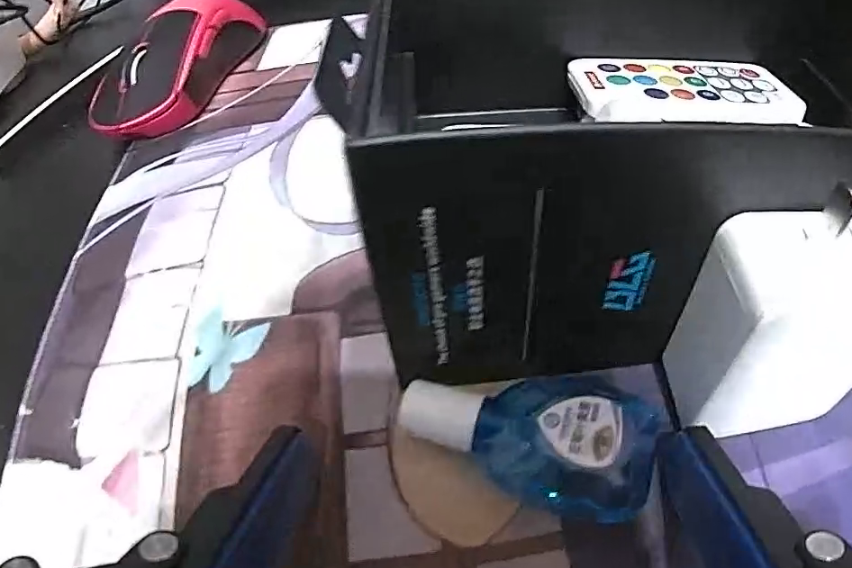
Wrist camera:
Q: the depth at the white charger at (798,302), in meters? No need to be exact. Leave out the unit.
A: 0.08
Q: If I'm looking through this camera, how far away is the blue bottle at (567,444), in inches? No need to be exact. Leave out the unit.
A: 4
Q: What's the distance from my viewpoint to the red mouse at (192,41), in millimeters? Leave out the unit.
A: 199
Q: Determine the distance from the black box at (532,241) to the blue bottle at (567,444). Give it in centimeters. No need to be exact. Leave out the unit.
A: 4
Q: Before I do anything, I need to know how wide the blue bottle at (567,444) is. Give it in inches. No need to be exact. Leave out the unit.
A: 1
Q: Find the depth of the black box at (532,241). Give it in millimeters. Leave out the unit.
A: 98
